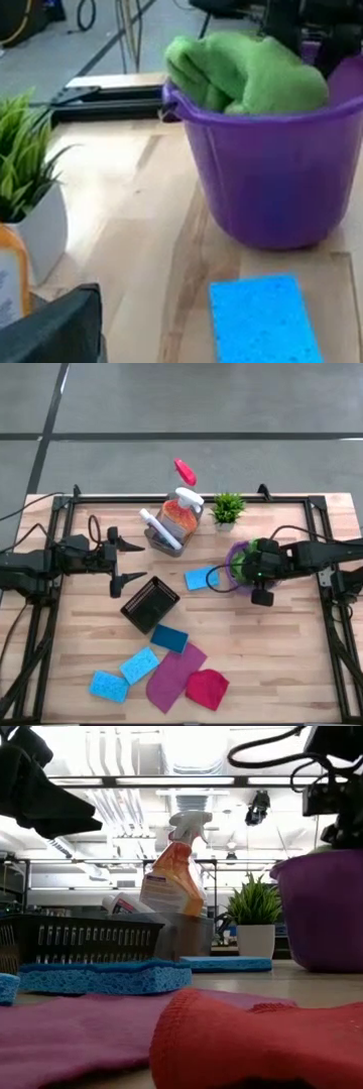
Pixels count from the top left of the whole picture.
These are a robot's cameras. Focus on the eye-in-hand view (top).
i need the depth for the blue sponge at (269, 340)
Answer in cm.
Around 32.3 centimetres.
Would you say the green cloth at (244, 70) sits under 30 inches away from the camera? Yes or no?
yes
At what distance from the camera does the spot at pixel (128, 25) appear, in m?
It's roughly 1.324 metres from the lens.
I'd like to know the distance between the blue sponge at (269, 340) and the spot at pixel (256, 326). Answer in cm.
About 1.5 centimetres, straight-line.
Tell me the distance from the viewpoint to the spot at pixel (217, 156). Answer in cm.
35.9 centimetres.
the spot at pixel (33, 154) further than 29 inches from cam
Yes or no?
no
